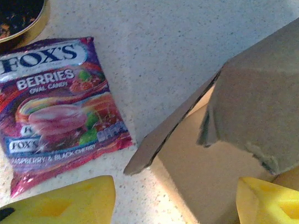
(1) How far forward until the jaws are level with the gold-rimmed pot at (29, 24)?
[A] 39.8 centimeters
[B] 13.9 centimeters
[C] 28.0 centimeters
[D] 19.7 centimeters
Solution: D
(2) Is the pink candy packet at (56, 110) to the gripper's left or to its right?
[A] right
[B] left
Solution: B
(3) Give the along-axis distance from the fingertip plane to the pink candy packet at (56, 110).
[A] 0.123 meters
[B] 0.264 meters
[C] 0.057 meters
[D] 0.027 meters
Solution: A
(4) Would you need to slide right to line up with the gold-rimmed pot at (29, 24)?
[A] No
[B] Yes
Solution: A
